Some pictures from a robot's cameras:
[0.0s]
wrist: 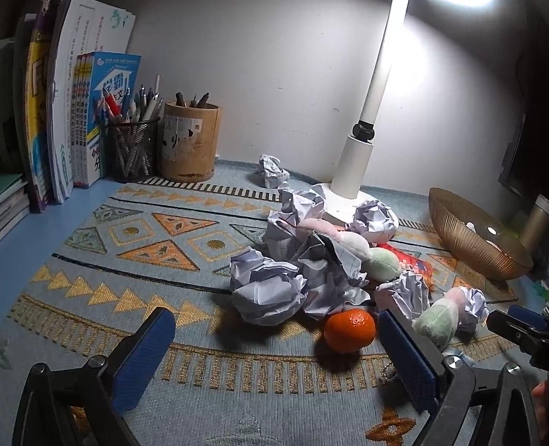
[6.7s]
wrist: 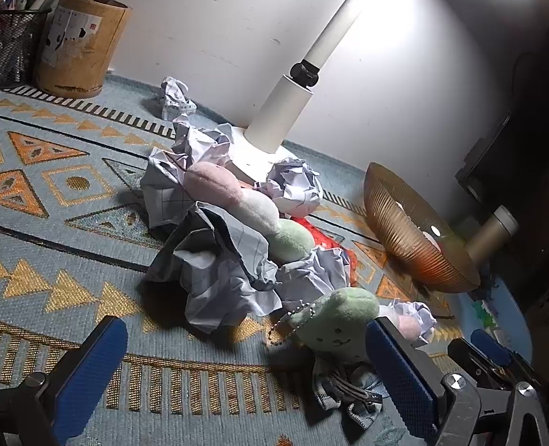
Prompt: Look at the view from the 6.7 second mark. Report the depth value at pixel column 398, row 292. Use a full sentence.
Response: The camera is separated from pixel column 398, row 292 by 13.5 inches.

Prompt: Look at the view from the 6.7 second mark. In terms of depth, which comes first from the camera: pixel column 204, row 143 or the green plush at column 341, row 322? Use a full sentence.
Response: From the camera's viewpoint, the closer of pixel column 204, row 143 and the green plush at column 341, row 322 is the green plush at column 341, row 322.

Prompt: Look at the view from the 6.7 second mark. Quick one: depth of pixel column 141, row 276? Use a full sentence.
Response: The range from the camera to pixel column 141, row 276 is 6.3 inches.

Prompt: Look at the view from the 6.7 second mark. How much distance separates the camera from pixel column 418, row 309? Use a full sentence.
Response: Pixel column 418, row 309 sits 9.8 inches from the camera.

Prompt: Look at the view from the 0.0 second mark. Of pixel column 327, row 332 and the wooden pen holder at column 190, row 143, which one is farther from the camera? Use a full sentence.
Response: Between the wooden pen holder at column 190, row 143 and pixel column 327, row 332, the more distant from the lens is the wooden pen holder at column 190, row 143.

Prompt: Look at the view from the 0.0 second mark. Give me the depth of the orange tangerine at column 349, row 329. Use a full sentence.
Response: The z-distance from the camera to the orange tangerine at column 349, row 329 is 6.1 inches.

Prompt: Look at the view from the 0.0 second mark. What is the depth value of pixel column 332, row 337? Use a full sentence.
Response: Judging by eye, pixel column 332, row 337 is 6.3 inches from the camera.

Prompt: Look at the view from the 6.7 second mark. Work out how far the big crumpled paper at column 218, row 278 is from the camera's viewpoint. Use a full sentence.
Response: The big crumpled paper at column 218, row 278 sits 6.1 inches from the camera.

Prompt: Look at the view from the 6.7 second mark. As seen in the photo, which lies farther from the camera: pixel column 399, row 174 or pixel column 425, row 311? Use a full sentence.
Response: Of pixel column 399, row 174 and pixel column 425, row 311, the camera is farther from pixel column 399, row 174.

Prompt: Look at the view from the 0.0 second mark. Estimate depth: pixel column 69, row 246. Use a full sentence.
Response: Along the camera's viewing axis, pixel column 69, row 246 is 7.7 inches out.

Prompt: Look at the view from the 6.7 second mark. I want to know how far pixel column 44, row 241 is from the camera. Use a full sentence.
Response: From the lens, pixel column 44, row 241 is about 5.2 inches away.

